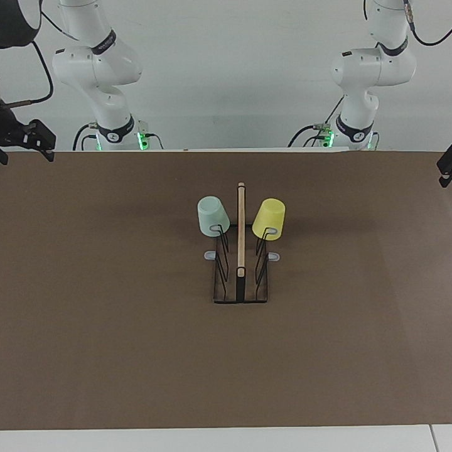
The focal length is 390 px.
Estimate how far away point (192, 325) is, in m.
0.909
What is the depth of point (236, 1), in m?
1.462
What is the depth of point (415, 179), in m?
1.185
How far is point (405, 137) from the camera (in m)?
2.050
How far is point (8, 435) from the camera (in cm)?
77.0
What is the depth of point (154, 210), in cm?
110.7
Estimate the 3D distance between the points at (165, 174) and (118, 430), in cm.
70.0
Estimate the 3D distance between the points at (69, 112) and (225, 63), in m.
0.782
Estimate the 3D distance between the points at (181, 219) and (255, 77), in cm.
95.1
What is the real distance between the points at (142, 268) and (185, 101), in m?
1.079
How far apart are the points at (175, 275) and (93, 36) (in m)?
0.661
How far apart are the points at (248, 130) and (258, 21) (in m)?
0.544
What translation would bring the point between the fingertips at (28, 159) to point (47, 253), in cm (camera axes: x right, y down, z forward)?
-8.7, 20.6, 25.2
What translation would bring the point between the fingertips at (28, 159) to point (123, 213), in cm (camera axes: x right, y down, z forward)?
8.9, 9.8, 33.2
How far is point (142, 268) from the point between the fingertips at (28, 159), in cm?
37.5
